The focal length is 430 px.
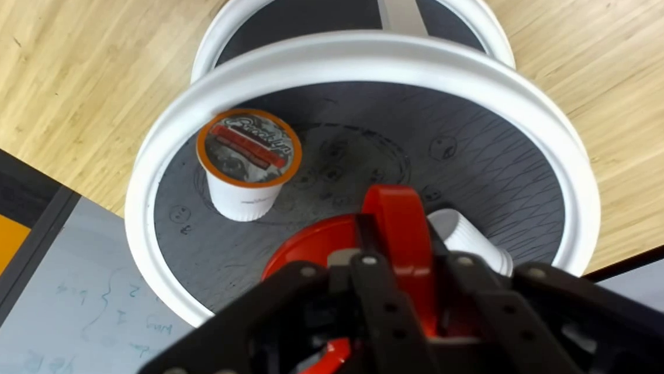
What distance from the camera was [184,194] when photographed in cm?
25.9

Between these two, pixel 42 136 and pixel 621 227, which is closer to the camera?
pixel 42 136

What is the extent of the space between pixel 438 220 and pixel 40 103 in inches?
15.98

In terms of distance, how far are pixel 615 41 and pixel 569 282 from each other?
1.113ft

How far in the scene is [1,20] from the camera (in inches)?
14.46

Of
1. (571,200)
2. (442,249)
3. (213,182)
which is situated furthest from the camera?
(571,200)

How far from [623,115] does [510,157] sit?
10.44 inches

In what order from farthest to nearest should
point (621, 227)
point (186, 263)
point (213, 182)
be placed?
point (621, 227) > point (186, 263) > point (213, 182)

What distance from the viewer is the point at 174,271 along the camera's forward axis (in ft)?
1.02

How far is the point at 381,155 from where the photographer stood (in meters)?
0.23

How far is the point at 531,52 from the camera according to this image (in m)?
0.38

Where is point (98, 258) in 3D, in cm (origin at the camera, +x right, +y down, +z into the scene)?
(-53.8, 16.6, 96.9)

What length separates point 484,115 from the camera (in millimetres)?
213

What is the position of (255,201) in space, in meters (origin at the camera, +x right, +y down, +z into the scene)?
(-0.037, 0.007, 0.203)

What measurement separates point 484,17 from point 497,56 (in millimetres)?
34

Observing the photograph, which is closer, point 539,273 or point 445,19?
point 539,273

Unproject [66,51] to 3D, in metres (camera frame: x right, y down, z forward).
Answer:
(-0.241, -0.123, 0.384)

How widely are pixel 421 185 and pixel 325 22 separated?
0.16 metres

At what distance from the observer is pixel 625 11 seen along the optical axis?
35.3 cm

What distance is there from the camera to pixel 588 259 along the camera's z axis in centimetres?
27.9

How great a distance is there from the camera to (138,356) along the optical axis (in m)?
0.90

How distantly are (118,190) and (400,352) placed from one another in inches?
19.38

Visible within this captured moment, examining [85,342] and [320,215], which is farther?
[85,342]
